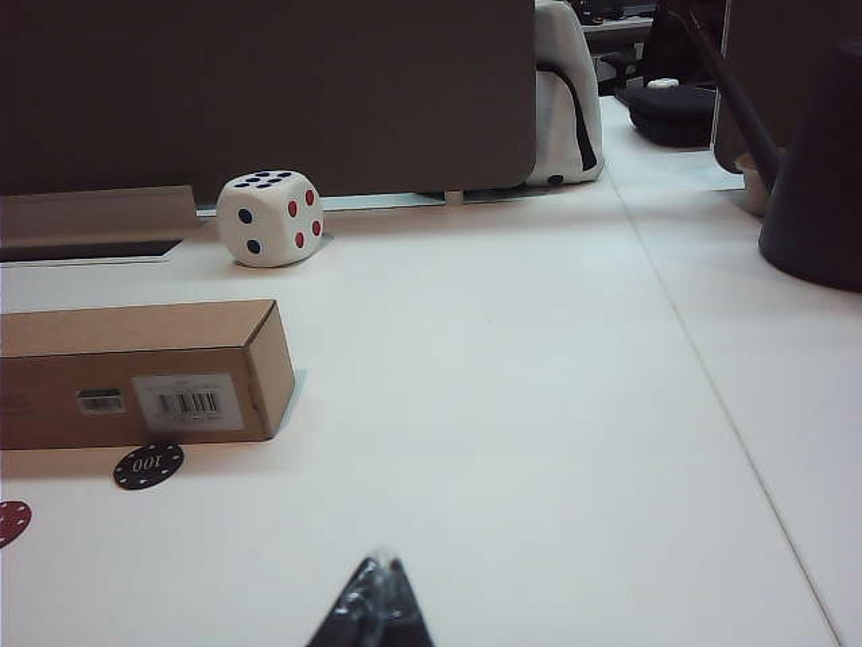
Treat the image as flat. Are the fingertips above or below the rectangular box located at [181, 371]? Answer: below
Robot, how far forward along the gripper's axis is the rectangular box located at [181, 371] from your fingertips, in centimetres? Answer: 22.4 centimetres
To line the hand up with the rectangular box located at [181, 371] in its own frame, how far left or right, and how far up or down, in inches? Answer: 5.7 inches left and 5.1 inches down
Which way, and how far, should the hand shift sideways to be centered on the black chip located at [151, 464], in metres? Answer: 0.165 metres left
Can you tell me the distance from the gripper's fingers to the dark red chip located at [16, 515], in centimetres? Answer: 33.3 centimetres
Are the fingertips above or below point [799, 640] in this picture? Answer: above
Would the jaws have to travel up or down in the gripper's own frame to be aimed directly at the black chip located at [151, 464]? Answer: down
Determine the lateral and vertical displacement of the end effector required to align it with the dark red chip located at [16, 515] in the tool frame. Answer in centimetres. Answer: 22.5 centimetres left and 18.4 centimetres down
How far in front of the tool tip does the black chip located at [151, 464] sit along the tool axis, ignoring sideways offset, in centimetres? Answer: 20.1 centimetres
